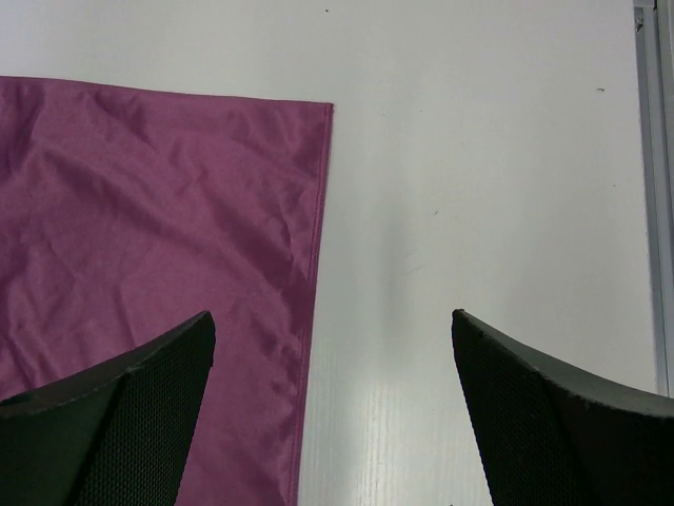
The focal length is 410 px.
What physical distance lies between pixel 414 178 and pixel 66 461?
320 mm

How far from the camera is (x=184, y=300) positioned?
0.33 metres

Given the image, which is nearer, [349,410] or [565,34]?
[349,410]

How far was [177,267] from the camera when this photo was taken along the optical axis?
33.7 centimetres

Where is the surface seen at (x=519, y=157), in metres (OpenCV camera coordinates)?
(0.159, -0.083, 0.353)

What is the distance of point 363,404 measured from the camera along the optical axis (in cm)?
32.0

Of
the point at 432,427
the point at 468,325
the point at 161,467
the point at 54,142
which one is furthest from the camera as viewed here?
the point at 54,142

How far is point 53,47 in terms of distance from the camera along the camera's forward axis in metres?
0.37

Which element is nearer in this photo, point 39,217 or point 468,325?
point 468,325

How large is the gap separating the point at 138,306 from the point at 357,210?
0.20 meters

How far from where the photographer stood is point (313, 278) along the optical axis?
0.34m

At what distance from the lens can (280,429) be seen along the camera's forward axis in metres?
0.32

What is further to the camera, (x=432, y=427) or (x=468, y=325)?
(x=432, y=427)

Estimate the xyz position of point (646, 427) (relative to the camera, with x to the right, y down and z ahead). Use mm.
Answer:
(42, 24, 55)

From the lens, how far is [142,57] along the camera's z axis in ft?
1.21

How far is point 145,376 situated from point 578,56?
1.428ft

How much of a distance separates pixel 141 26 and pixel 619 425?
0.45m

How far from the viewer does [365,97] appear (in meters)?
0.36

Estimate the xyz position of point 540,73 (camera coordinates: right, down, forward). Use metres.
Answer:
(0.185, -0.162, 0.367)

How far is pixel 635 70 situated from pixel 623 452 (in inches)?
16.93

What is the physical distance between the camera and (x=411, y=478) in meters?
0.31

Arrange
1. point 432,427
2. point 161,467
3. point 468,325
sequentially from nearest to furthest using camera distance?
point 161,467, point 468,325, point 432,427

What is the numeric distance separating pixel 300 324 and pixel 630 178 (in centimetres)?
30.7
